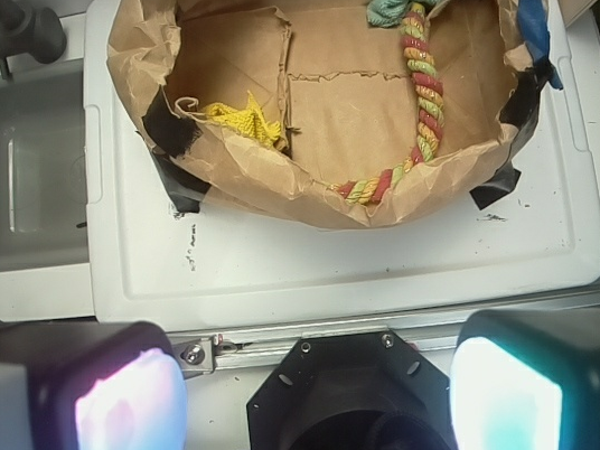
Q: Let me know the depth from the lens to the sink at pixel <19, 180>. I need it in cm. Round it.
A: 32 centimetres
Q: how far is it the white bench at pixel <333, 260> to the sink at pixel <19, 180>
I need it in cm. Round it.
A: 29 centimetres
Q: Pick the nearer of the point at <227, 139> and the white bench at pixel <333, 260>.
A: the point at <227, 139>
